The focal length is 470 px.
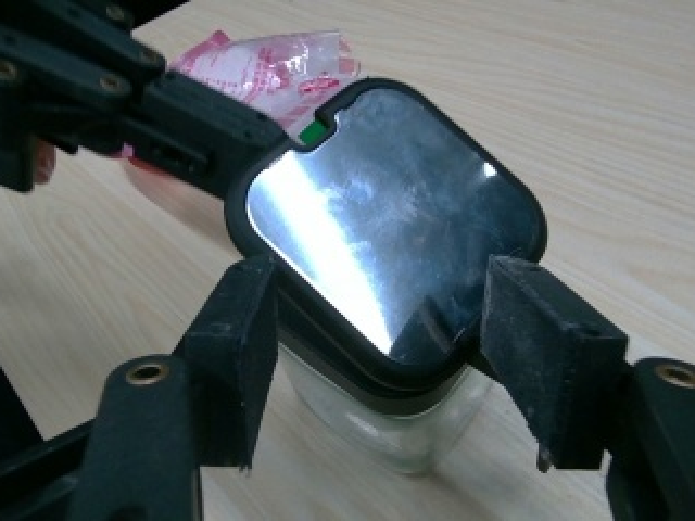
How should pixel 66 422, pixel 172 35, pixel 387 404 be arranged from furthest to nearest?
1. pixel 172 35
2. pixel 66 422
3. pixel 387 404

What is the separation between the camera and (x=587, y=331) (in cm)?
6.9

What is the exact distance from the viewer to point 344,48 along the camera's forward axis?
28.1cm

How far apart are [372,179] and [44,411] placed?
0.201m

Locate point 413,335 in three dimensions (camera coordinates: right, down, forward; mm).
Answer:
(17, 19, 119)

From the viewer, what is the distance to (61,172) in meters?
0.342

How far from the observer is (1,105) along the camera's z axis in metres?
0.109

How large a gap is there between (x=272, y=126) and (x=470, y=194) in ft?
0.195

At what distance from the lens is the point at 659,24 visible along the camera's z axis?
1.193 ft

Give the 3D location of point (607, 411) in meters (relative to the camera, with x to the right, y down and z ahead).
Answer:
(0.039, 0.023, 0.071)

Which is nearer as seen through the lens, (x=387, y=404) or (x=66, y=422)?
(x=387, y=404)

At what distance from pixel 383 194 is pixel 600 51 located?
31.5cm

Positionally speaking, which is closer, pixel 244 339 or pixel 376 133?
pixel 244 339

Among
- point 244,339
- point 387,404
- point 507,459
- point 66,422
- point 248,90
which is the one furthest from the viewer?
point 248,90

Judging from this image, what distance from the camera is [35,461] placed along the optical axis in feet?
0.192

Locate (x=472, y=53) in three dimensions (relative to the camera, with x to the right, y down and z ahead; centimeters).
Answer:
(9.8, -16.3, 37.0)

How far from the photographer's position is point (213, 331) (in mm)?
66

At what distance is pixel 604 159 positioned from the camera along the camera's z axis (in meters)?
0.280

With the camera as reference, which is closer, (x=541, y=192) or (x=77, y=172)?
(x=541, y=192)

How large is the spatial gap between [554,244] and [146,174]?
0.266 m

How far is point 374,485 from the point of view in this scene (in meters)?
0.185

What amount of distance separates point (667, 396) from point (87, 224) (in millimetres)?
322

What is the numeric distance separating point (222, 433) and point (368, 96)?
0.106 m
